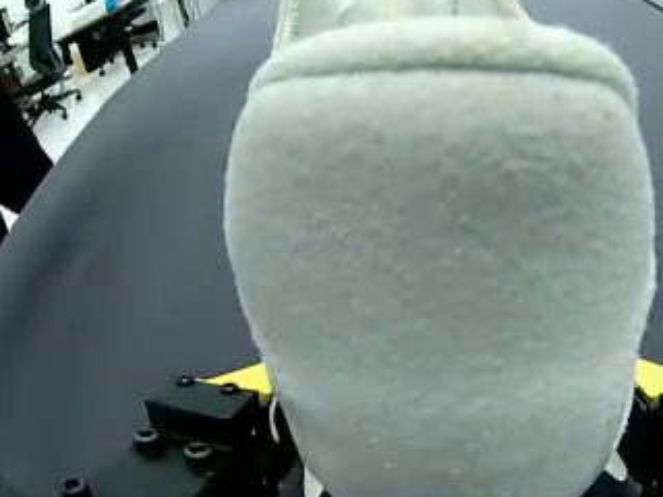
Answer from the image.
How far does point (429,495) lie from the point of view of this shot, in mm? Its depth is about 69 millimeters.
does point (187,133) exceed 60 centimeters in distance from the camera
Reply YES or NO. NO.
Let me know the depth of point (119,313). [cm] Somewhere near 20.4 centimeters.
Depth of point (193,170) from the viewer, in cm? Around 27.9 centimeters.
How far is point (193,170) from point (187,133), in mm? About 63 millimeters.
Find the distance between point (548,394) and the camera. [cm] Approximately 5.6 centimeters.
